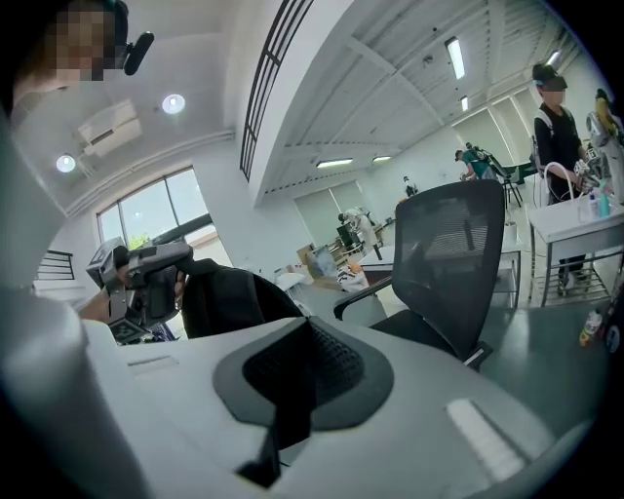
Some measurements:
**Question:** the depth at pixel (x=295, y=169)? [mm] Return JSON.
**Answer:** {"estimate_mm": 3541}

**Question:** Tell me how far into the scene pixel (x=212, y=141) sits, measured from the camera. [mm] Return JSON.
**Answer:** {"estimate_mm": 3378}

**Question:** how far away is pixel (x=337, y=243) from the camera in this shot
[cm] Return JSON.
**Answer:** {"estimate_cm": 505.2}

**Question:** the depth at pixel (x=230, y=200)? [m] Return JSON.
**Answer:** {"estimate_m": 3.789}

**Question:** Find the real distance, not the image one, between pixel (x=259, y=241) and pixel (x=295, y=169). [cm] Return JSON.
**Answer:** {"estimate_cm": 218.1}

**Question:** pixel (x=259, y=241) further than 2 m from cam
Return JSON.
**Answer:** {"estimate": true}

